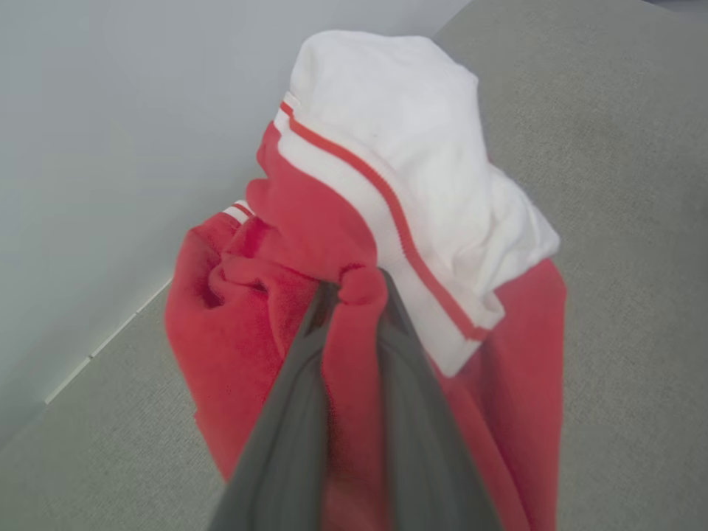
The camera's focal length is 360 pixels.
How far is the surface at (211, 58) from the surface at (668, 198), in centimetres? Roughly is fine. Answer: They're about 51 centimetres apart.
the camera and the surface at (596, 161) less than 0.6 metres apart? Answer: yes
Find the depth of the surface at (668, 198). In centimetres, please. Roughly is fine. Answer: 33 centimetres or so.
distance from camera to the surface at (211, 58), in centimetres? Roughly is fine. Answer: Somewhere near 41 centimetres.
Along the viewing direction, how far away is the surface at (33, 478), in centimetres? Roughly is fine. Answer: Looks like 30 centimetres.
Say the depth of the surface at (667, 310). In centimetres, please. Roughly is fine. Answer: The depth is 28 centimetres.
